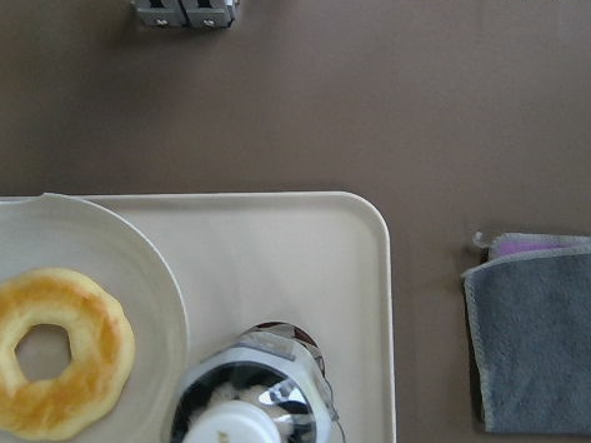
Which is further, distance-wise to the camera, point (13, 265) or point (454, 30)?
point (454, 30)

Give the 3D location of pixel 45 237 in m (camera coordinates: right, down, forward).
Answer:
(-0.165, 0.010, 0.383)

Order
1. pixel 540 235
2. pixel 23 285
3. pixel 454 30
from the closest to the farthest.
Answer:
1. pixel 23 285
2. pixel 540 235
3. pixel 454 30

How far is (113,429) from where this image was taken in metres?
0.372

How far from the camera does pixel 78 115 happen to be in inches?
16.05

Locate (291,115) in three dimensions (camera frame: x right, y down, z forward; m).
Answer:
(-0.003, -0.074, 0.404)

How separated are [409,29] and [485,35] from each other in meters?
0.054

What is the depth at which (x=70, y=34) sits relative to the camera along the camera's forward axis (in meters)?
0.416

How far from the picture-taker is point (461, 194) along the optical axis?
0.393 meters

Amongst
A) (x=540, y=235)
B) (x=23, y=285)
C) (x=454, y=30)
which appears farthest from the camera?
(x=454, y=30)

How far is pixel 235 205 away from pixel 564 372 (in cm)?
23.8

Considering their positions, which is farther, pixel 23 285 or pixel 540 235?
pixel 540 235

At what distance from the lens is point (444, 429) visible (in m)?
0.373

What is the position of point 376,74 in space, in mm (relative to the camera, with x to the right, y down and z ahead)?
(57, -104, 406)

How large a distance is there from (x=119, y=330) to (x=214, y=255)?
0.077 metres

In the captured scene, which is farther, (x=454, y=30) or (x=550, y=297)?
(x=454, y=30)

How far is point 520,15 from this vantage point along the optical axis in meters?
0.409

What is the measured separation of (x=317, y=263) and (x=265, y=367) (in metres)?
0.173

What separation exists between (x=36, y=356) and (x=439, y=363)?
0.854ft

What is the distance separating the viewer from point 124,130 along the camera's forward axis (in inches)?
15.95

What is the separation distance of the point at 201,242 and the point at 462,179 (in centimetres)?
18.3

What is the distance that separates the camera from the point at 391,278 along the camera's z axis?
1.269ft

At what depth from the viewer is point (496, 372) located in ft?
1.206
